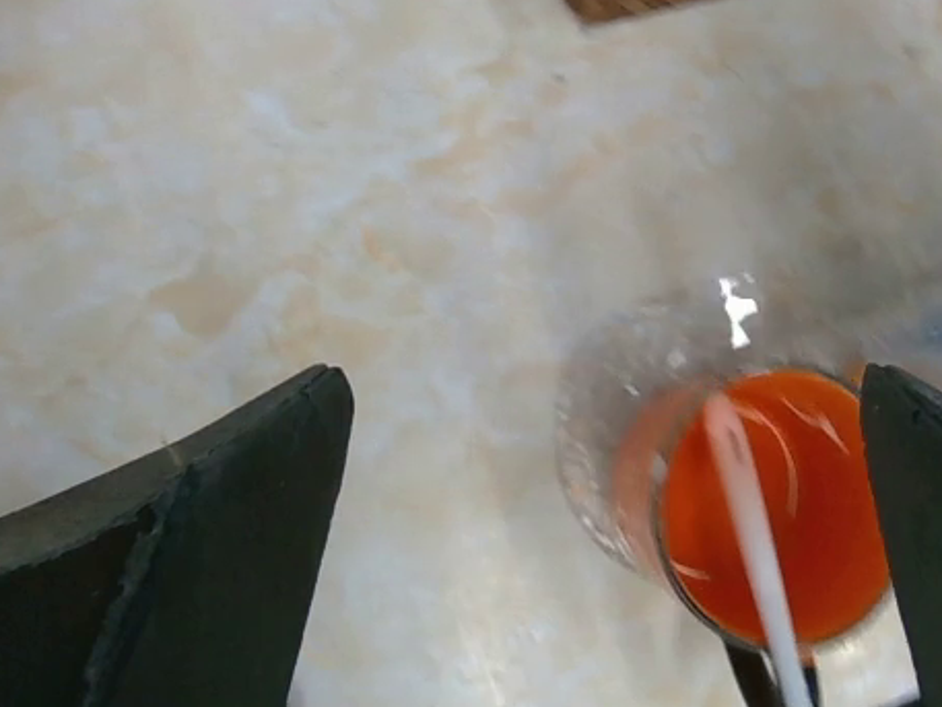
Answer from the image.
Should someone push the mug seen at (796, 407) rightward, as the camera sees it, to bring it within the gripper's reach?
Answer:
no
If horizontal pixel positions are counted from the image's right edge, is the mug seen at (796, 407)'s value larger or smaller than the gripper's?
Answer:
smaller
